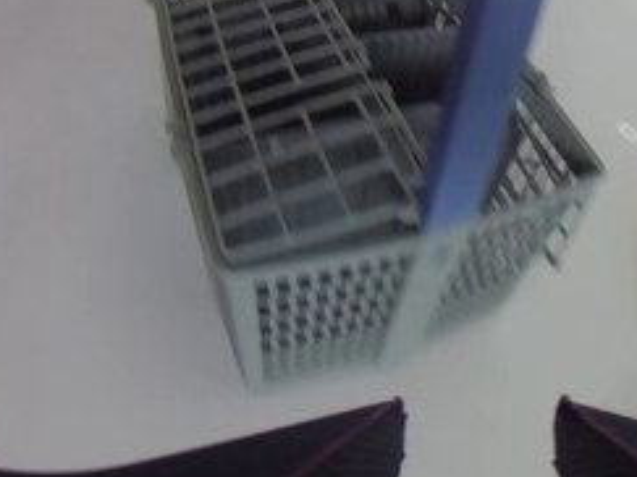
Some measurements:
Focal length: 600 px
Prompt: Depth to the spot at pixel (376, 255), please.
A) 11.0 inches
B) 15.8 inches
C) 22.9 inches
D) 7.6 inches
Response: D)

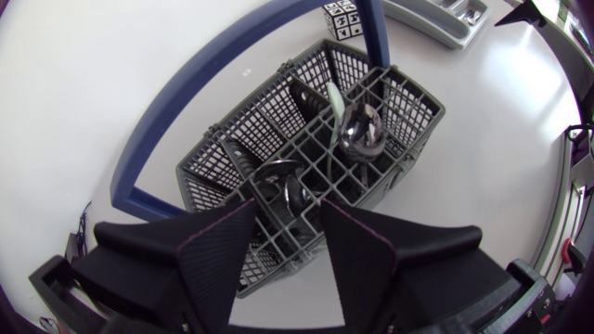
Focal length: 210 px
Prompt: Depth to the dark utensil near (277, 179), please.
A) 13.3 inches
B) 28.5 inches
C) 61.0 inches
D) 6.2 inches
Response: D)

